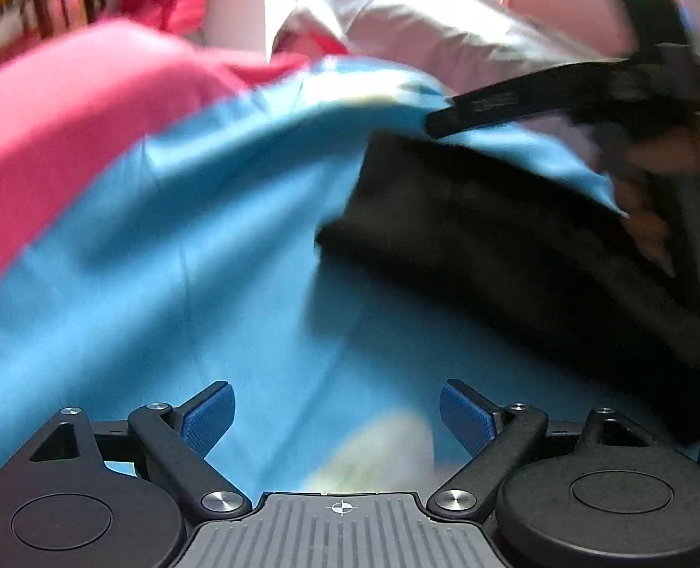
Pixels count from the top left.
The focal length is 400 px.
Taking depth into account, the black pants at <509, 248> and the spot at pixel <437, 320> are 0.070 meters apart.
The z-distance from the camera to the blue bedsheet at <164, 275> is 0.205 meters.
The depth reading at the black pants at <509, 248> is 0.241 meters.
